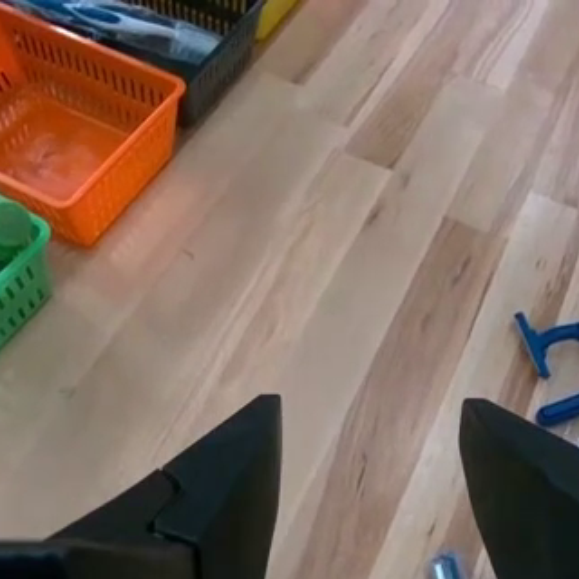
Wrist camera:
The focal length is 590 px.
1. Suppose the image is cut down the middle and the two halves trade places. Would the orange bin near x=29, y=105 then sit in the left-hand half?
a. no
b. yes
a
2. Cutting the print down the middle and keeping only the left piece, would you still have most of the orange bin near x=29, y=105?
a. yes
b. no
a
